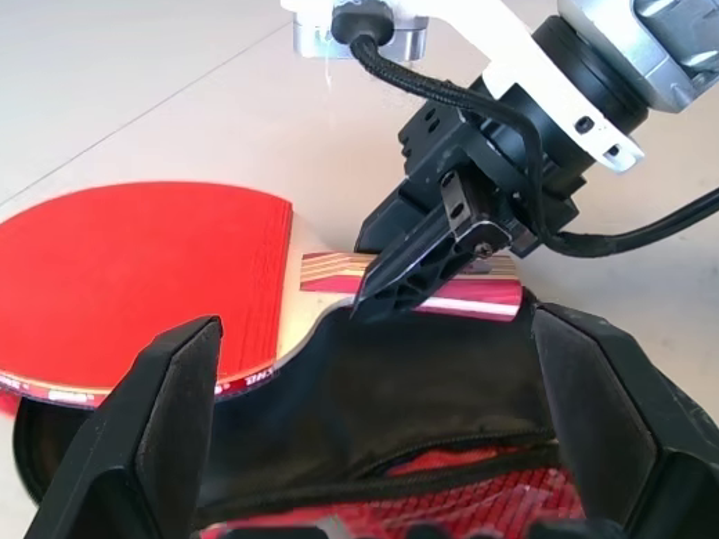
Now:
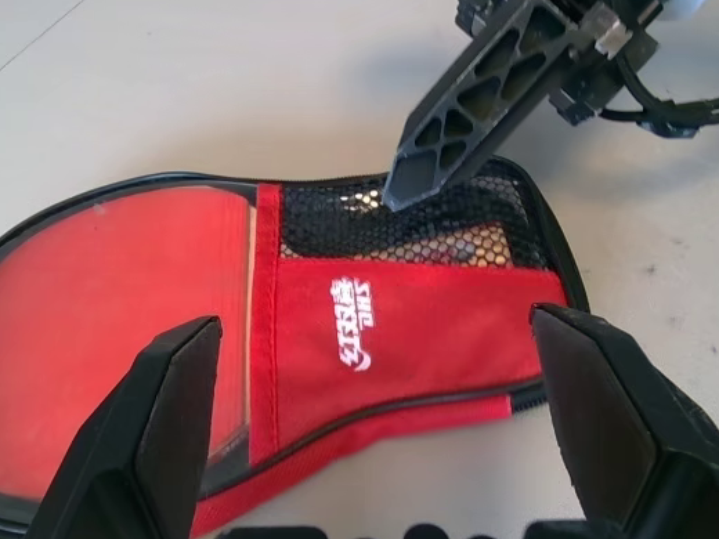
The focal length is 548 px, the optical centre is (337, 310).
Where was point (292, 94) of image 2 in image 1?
[350, 201]
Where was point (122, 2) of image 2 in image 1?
[204, 108]
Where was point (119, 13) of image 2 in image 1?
[202, 117]
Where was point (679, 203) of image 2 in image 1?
[662, 319]
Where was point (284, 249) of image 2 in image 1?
moved
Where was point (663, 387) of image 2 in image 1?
on the gripper
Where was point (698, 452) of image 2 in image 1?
on the gripper
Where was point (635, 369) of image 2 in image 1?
on the gripper
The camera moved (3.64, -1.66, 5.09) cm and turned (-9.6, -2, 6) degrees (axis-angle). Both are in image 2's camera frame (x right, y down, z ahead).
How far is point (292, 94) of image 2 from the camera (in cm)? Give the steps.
Same point in image 1: (350, 201)
Lens distortion: small
With the camera's turn undone = (350, 201) rotated by (9.6, 2, -6) degrees = (353, 99)
Parallax in x = 353 - 292 = 61 px
Pixels from centre = 353 - 337 = 16 px
Depth = (focal length * move right - pixels from centre * move ahead) / parallax = (548 * 3.64 - 16 * 5.09) / 61 = (1994.72 - 81.44) / 61 = 1913.28 / 61 = 31.4 cm
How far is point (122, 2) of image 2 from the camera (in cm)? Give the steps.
Same point in image 1: (204, 108)
Lens distortion: small
With the camera's turn undone = (204, 108) rotated by (9.6, 2, -6) degrees = (188, 14)
Parallax in x = 188 - 122 = 66 px
Pixels from centre = 188 - 337 = -149 px
Depth = (focal length * move right - pixels from centre * move ahead) / parallax = (548 * 3.64 - (-149) * 5.09) / 66 = (1994.72 - (-758.41)) / 66 = 2753.13 / 66 = 41.7 cm
